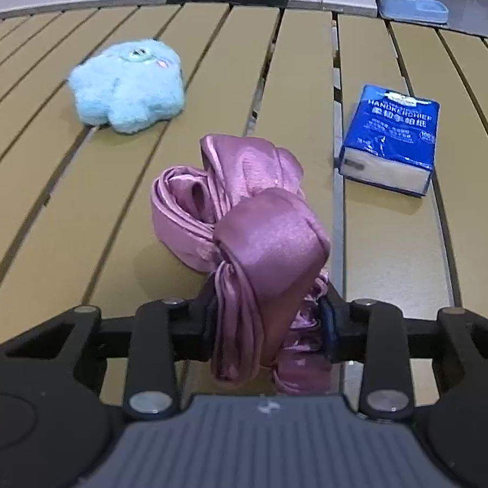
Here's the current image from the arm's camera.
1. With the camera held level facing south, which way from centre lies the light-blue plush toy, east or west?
East
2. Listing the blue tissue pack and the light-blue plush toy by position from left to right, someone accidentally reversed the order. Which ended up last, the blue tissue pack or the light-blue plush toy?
The light-blue plush toy
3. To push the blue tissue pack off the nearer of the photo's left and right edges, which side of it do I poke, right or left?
Left
